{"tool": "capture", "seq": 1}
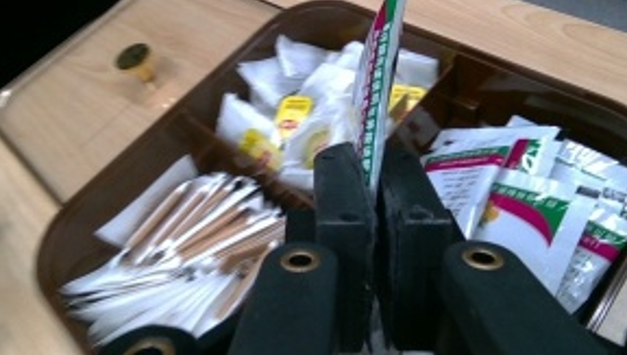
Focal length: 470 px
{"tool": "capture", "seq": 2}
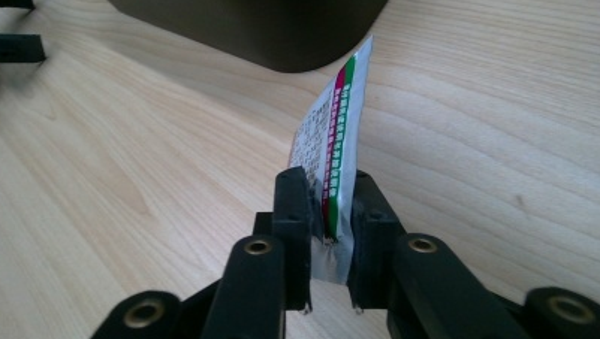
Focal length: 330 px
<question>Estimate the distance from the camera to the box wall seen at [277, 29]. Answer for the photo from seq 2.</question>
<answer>It's about 15.2 cm away.</answer>
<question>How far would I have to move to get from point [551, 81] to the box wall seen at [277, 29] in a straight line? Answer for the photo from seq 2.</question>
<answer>About 12.1 cm.</answer>
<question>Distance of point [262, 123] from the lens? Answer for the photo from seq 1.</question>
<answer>Maybe 29.5 cm.</answer>
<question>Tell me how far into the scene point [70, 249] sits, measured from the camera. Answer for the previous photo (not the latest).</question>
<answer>The camera is 27.5 cm from point [70, 249].</answer>
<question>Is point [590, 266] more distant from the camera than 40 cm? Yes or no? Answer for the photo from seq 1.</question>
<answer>no</answer>
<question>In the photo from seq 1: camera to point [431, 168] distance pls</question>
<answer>I'd estimate 27.4 cm.</answer>
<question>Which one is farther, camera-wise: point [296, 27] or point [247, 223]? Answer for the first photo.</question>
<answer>Point [296, 27], it's more distant.</answer>
